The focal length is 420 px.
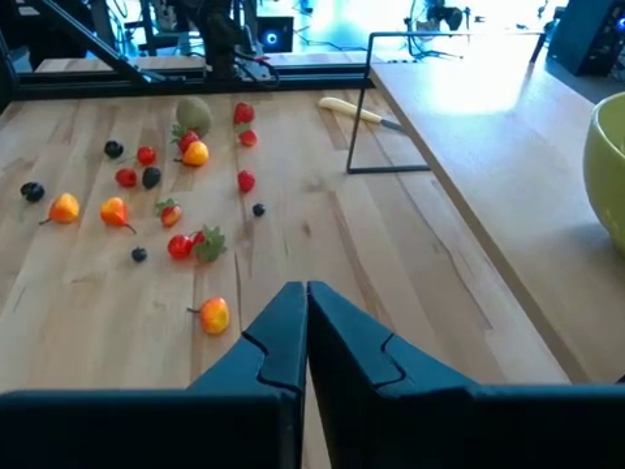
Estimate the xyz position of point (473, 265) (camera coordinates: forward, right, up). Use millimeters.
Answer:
(464, 168, -32)

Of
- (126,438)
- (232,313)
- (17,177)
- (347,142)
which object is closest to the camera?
(126,438)

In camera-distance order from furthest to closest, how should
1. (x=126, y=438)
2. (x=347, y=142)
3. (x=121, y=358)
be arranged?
(x=347, y=142) > (x=121, y=358) > (x=126, y=438)

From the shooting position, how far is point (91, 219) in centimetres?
46.6

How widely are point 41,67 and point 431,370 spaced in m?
0.927

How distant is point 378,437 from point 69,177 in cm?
56.9

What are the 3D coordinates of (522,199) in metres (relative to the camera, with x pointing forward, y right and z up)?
(0.309, 0.145, 0.024)

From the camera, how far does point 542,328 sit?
23.3 centimetres

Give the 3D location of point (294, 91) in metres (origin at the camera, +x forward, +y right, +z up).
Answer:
(0.752, -0.033, 0.254)

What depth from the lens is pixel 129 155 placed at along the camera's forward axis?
0.566 meters

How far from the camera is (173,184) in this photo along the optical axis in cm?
52.6

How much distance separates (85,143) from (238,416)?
2.135ft

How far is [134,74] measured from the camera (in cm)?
68.6

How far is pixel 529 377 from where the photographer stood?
37.1 cm

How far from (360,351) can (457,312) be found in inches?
14.62

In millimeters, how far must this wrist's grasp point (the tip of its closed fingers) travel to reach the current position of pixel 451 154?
275

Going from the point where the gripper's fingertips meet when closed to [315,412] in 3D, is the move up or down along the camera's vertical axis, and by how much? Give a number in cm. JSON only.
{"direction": "down", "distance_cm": 11.9}

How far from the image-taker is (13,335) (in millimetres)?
347

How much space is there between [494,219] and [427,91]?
196mm

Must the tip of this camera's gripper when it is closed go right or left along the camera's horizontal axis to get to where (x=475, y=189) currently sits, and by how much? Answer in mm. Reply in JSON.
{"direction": "right", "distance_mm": 116}

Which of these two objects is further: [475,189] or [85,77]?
[85,77]

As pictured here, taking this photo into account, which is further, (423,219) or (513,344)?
(423,219)

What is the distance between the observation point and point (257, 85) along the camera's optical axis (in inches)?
28.79

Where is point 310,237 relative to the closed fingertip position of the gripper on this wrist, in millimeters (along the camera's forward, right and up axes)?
(365, -3, 15)

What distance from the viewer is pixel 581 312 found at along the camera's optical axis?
0.775 feet

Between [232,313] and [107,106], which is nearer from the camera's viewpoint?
[232,313]

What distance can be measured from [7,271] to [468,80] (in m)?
0.518
